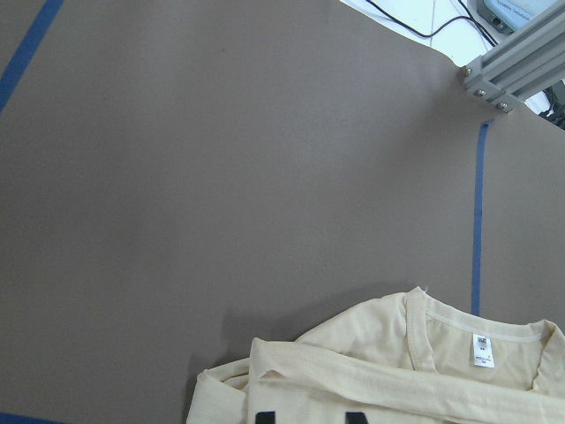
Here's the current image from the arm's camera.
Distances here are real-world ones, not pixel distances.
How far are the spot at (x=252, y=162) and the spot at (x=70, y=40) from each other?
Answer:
0.152 meters
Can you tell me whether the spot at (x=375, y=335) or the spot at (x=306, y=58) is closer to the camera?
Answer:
the spot at (x=375, y=335)
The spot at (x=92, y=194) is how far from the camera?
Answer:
0.263 meters
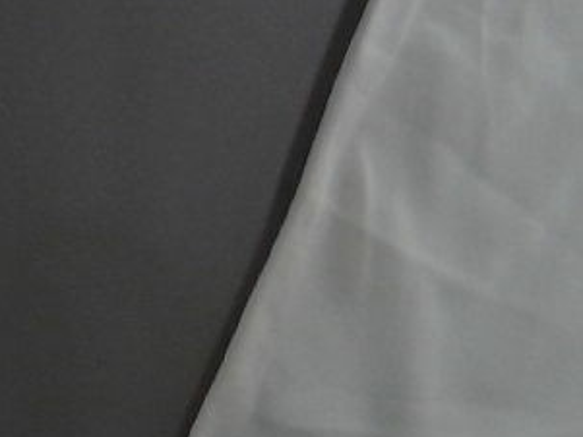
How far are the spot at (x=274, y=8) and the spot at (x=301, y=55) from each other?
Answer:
0.010 meters
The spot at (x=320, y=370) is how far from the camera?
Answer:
0.177 meters
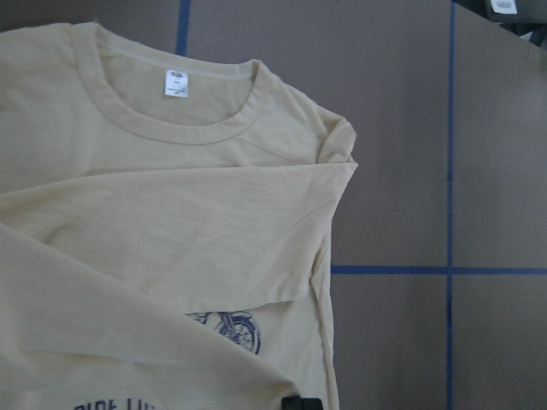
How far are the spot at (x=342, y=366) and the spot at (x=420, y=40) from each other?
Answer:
0.415 meters
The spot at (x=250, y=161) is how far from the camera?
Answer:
0.394 meters
